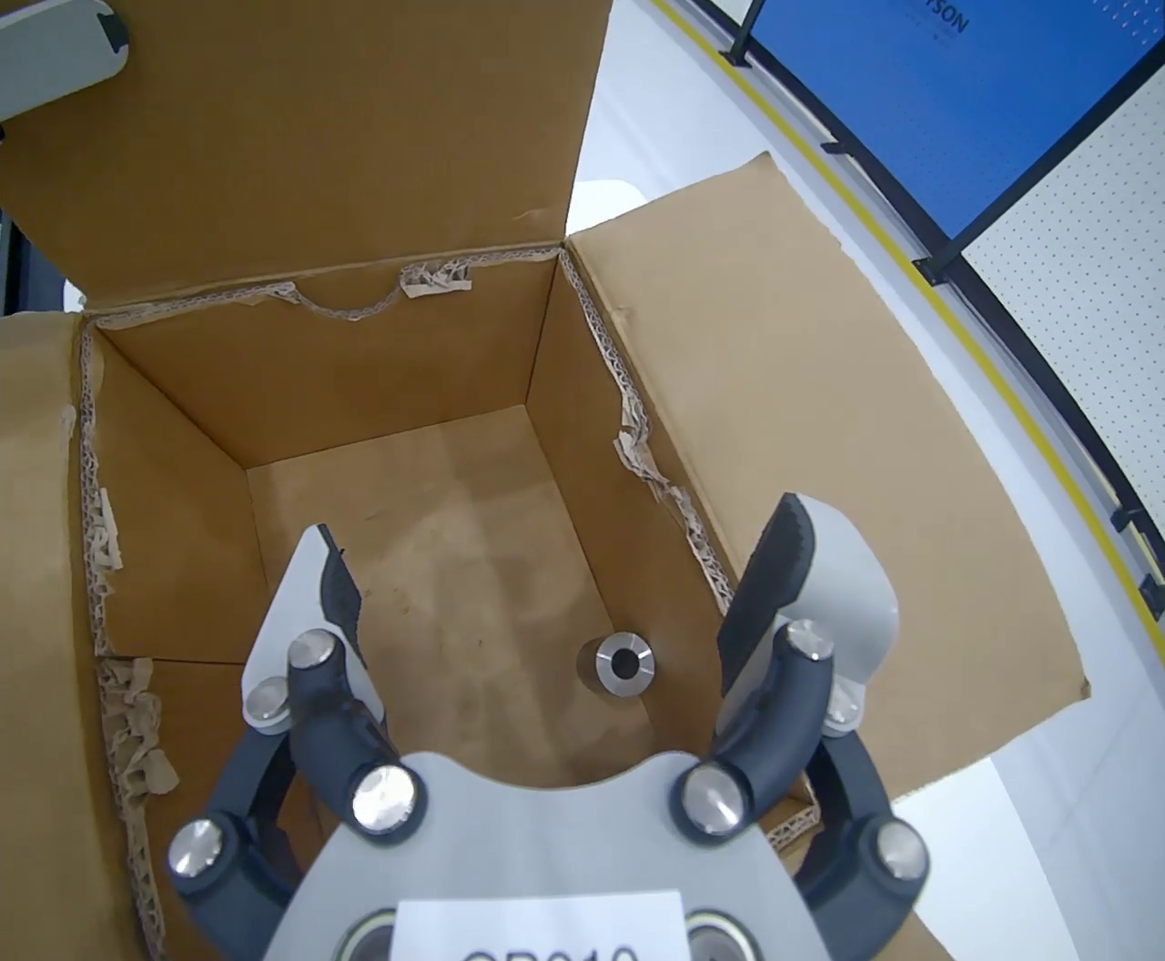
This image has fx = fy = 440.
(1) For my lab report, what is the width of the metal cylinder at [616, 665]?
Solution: roughly 39 millimetres
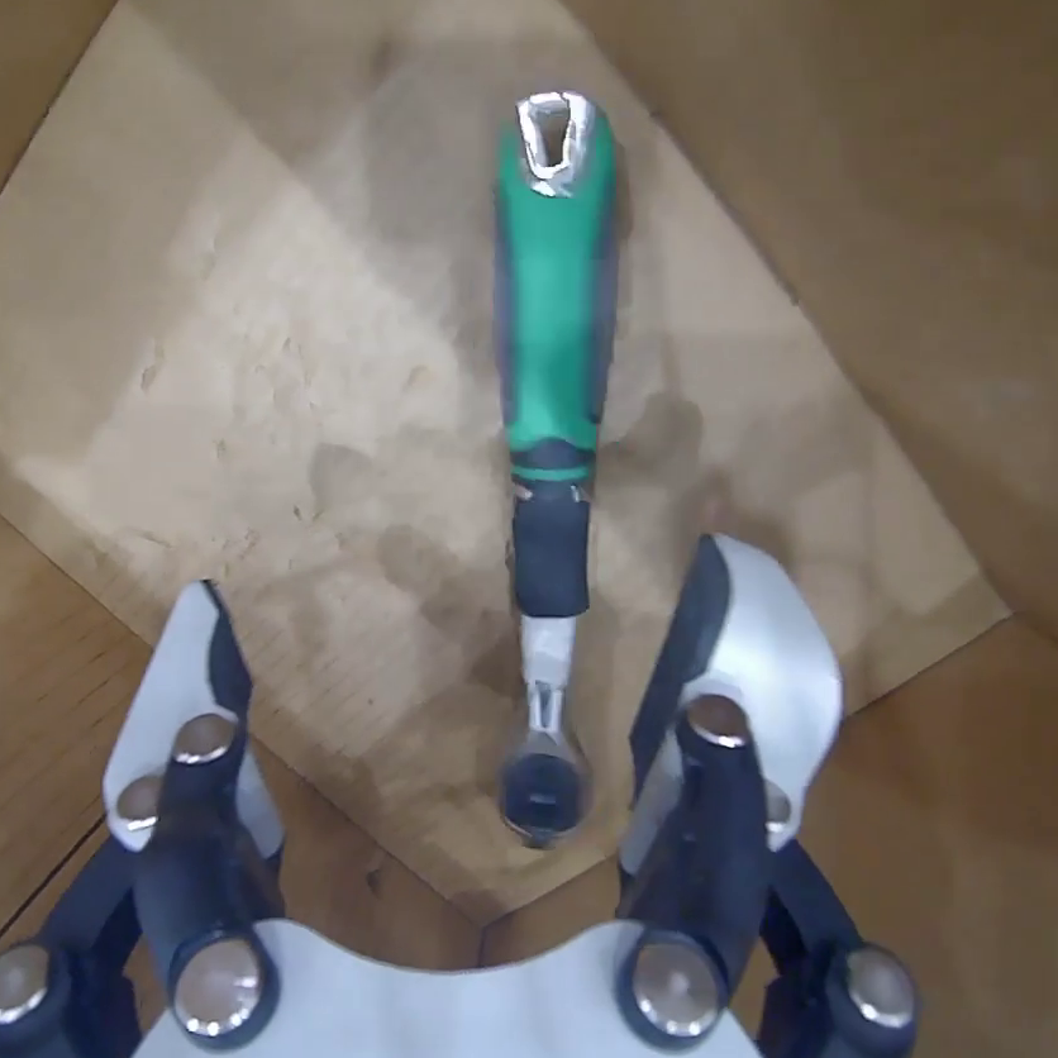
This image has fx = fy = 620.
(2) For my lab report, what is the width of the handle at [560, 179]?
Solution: roughly 26 millimetres
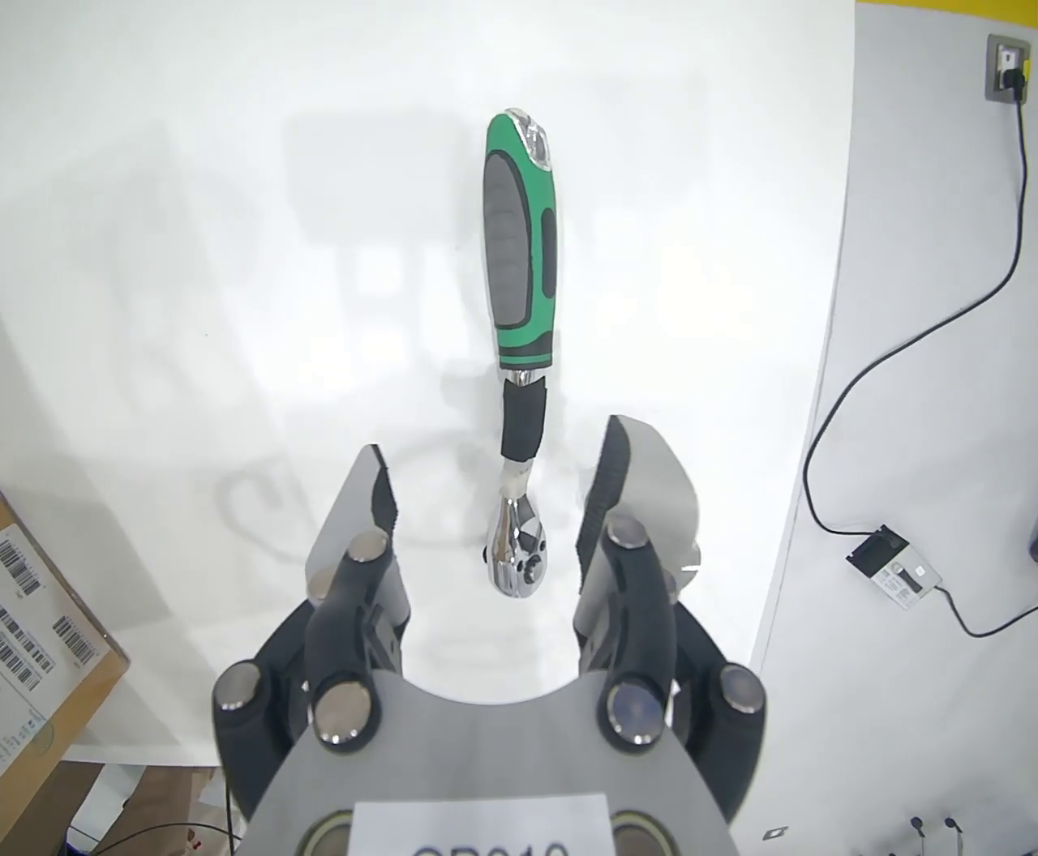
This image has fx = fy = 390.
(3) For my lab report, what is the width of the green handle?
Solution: roughly 26 millimetres
